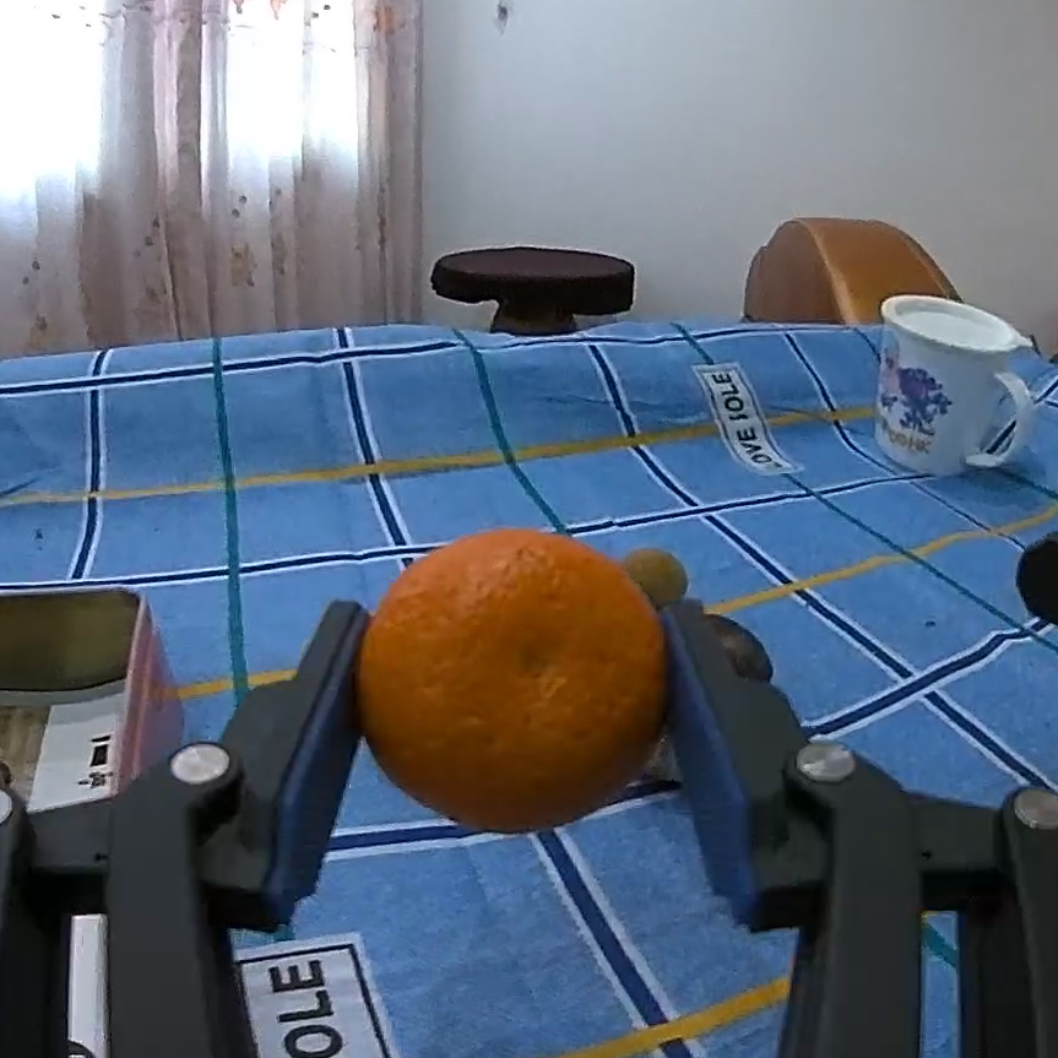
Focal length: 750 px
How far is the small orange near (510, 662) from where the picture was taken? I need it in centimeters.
9.4
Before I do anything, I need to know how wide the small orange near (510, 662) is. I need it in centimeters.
4.3
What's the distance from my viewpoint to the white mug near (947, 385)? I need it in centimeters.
40.1
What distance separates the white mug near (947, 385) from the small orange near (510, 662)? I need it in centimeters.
40.9
